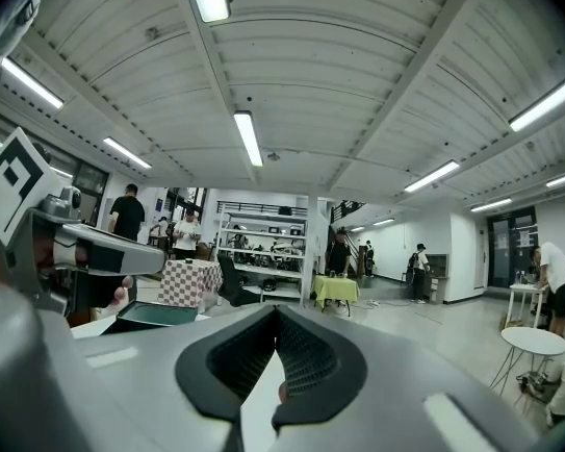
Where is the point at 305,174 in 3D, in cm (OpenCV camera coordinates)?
(54.1, -121.7, 360.8)

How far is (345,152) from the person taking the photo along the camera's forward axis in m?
2.600

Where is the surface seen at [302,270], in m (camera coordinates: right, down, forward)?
(0.471, 1.048, 3.628)

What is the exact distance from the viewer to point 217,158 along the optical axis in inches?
125.43

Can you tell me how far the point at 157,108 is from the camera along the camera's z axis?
164.3 centimetres

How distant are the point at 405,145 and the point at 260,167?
2.869 m

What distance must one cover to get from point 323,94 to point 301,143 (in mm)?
1018

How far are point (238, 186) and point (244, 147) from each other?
182.5 centimetres

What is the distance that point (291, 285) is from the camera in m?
3.778

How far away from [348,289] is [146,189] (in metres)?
6.433

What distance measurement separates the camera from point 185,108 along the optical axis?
175.1cm

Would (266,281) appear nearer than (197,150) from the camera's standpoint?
No

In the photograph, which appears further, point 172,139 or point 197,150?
point 197,150

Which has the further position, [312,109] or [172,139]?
[172,139]

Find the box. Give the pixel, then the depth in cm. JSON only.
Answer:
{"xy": [160, 311], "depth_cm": 41.6}

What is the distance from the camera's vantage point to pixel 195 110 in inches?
71.50

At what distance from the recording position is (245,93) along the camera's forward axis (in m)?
1.576

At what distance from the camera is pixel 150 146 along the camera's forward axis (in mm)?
2392
